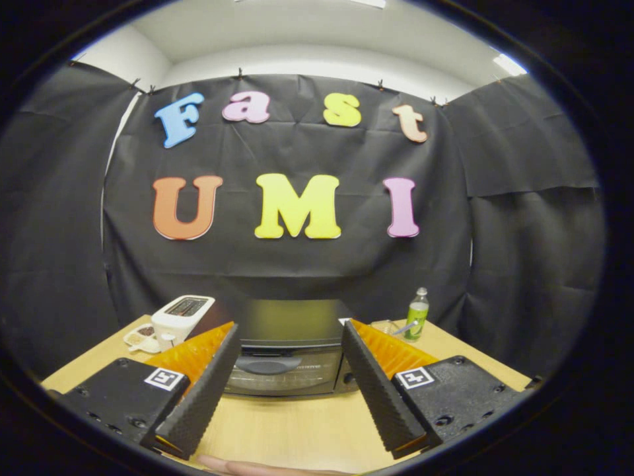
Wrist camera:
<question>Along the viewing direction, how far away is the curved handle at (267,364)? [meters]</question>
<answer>0.246 m</answer>
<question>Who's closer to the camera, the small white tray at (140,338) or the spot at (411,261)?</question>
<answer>the small white tray at (140,338)</answer>
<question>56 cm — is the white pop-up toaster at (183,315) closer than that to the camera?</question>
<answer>yes</answer>
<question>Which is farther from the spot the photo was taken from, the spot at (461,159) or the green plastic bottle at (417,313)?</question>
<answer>the spot at (461,159)</answer>
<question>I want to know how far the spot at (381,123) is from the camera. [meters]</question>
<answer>0.857 m</answer>
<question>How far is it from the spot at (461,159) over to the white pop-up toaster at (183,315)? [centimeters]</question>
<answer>136.0 cm</answer>
